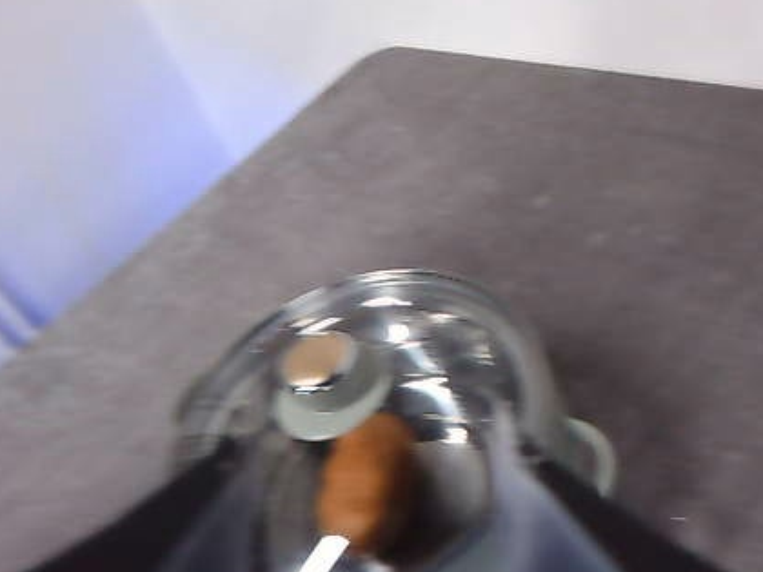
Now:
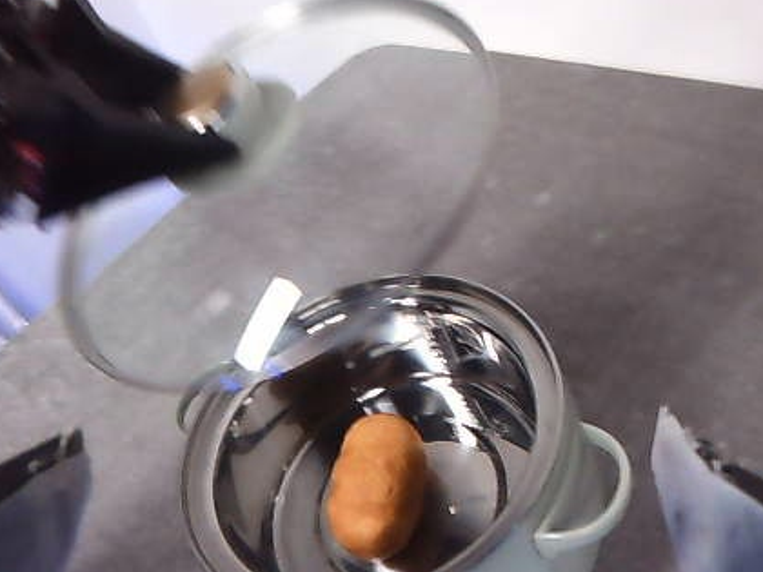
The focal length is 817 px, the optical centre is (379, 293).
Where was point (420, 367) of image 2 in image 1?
[414, 367]
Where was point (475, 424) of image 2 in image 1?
[465, 422]
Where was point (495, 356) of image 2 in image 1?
[486, 356]
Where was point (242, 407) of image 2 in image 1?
[238, 410]
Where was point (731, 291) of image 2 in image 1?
[725, 289]
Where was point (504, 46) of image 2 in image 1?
[505, 51]
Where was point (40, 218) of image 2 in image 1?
moved
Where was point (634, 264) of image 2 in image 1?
[630, 263]
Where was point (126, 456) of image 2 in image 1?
[130, 459]
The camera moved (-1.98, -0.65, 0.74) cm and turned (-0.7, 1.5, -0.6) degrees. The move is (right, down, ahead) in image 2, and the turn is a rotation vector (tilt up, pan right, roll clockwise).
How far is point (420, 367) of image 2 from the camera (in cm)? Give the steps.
Match in image 1: (414, 367)
Lens distortion: small
Without the rotation = (414, 367) rotated by (0.7, -1.5, 0.6) degrees = (392, 357)
Parallax in x = 392 - 420 = -28 px
Pixels from centre = 392 - 379 = 13 px
Depth = (focal length * move right - pixels from centre * move ahead) / parallax = (817 * (-1.98) - 13 * 0.74) / (-28) = (-1617.66 - 9.62) / (-28) = -1627.28 / (-28) = 58.1 cm
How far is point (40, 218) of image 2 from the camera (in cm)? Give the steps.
Match in image 1: it moved, so can't triangulate
Estimated depth ~ 36.2 cm
